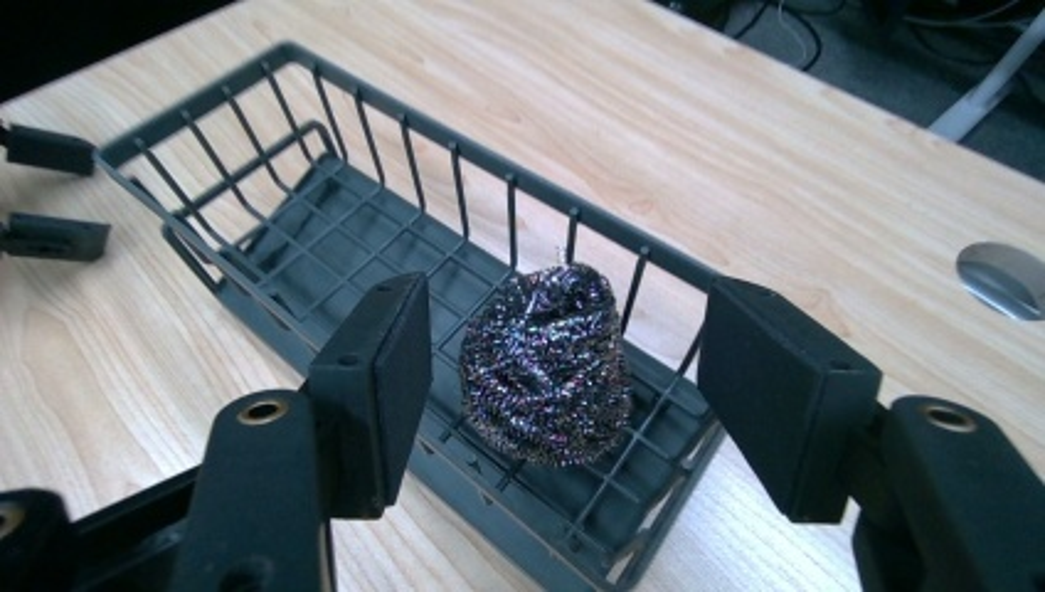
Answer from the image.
the basket at (370,235) is the destination; in depth from the camera, the scourer goes farther
from the camera's view, the basket at (370,235) is, relative to the scourer, on the left.
Looking at the image, the scourer is positioned relative to the basket at (370,235) in this vertical direction: down.
